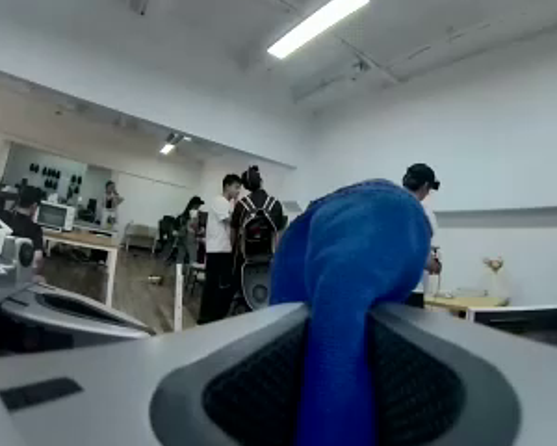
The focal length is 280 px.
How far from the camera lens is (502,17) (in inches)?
56.51

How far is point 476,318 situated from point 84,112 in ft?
20.845

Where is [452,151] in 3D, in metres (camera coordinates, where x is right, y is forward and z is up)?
(1.651, 2.274, 0.646)

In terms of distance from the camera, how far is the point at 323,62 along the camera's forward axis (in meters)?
3.131

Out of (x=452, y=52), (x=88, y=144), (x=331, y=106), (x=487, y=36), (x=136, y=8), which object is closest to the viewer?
(x=487, y=36)

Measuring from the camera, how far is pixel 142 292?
4003mm

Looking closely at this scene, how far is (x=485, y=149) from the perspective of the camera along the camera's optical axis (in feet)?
6.510

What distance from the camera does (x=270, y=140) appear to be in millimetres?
3877

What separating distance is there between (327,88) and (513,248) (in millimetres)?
2927

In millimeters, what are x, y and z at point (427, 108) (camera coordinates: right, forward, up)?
(1572, 2510, 1190)

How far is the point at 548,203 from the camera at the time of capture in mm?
1541

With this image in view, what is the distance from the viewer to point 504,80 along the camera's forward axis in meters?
1.784

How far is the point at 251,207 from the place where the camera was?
2679 millimetres

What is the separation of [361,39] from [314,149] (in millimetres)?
1859

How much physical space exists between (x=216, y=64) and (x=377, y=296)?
3901 millimetres

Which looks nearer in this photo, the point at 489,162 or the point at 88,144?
the point at 489,162

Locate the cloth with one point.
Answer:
[348, 244]

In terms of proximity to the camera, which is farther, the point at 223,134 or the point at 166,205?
the point at 166,205
